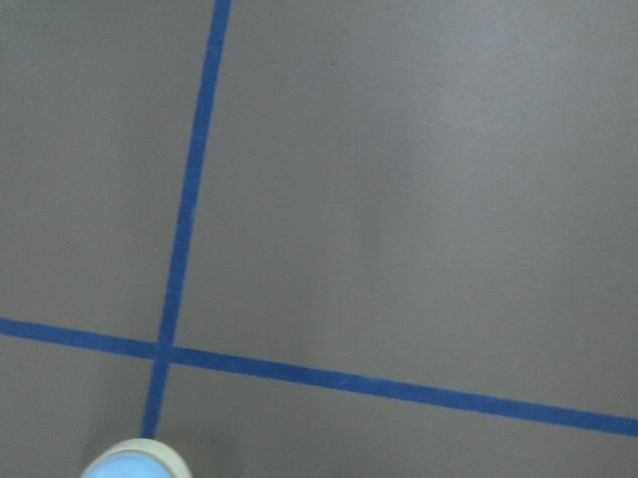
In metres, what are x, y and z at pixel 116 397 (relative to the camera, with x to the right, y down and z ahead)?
(-0.121, 0.096, 0.273)

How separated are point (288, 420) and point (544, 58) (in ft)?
0.86

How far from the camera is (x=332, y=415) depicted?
10.51 inches

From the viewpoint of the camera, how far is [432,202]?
0.27 meters

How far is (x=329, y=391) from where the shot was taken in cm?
26.8

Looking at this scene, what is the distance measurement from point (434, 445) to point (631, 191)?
18.7cm

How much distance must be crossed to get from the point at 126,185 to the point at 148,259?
1.87 inches

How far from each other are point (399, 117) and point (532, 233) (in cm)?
10.4

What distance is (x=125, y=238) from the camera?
279 mm

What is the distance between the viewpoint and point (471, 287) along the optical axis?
268 mm

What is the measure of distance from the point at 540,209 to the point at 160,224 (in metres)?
0.23

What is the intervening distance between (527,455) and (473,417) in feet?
0.12

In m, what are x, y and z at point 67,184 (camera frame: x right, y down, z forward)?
(-0.155, -0.032, 0.282)

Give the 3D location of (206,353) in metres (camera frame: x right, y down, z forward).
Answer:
(-0.067, 0.069, 0.272)

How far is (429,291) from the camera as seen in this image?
0.27 meters

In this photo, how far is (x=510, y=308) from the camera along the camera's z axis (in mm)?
266

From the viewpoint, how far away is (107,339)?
0.904 feet

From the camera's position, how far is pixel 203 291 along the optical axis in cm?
27.5
